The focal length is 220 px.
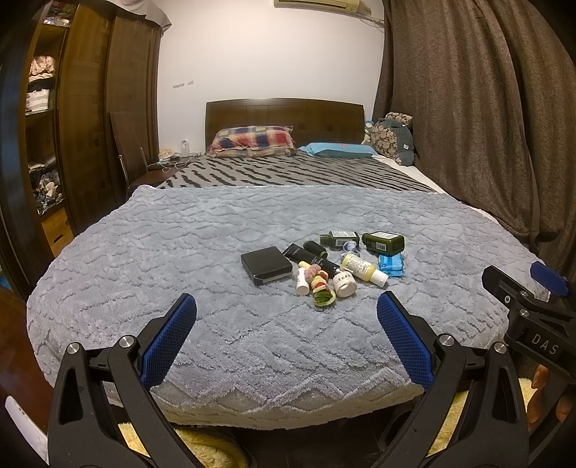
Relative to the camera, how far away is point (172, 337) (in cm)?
8.0

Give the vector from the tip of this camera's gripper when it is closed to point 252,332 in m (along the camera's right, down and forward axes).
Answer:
(-0.047, 0.099, 0.141)

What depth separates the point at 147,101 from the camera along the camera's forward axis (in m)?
1.49

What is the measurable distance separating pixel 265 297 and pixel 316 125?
1865 mm

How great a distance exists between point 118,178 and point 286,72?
5.423 ft

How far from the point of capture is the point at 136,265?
373 millimetres

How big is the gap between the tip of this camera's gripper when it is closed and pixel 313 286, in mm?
205

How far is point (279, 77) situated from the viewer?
5.451ft

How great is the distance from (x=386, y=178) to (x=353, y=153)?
539mm

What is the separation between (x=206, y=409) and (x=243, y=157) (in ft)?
5.11

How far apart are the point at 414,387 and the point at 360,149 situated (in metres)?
1.70

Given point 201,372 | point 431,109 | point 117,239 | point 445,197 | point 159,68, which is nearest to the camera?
point 201,372

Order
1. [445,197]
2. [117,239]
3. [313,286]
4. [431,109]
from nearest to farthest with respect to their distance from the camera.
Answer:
[313,286]
[117,239]
[445,197]
[431,109]

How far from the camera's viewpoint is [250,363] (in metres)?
0.24

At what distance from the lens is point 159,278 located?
13.68 inches

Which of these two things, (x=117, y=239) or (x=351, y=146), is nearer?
(x=117, y=239)

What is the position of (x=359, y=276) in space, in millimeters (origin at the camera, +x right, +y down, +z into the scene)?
(118, 74, 351)

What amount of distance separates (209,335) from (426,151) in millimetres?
1583

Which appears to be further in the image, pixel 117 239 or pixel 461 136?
pixel 461 136

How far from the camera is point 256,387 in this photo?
0.22 metres

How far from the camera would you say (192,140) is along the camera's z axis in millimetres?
1843

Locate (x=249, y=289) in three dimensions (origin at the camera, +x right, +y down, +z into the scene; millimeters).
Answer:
(-63, 92, 344)

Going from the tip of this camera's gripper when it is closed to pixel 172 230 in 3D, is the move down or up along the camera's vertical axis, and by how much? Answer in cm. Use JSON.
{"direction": "up", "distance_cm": 3.9}

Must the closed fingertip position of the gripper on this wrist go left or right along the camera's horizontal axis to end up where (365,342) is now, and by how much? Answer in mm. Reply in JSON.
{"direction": "right", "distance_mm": 102}

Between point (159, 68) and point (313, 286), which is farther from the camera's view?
point (159, 68)

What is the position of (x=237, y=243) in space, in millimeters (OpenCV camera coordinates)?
(-110, 25, 470)

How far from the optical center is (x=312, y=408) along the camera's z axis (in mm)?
230
